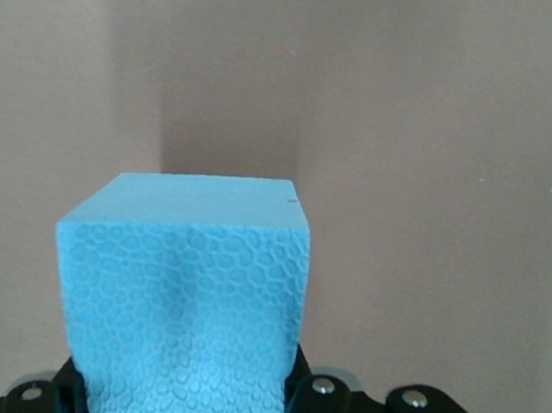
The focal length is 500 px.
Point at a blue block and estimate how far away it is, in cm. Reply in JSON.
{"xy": [184, 268], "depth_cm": 11.2}
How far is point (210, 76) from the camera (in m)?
0.22
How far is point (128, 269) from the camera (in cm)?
11.2
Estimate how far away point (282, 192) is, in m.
0.15
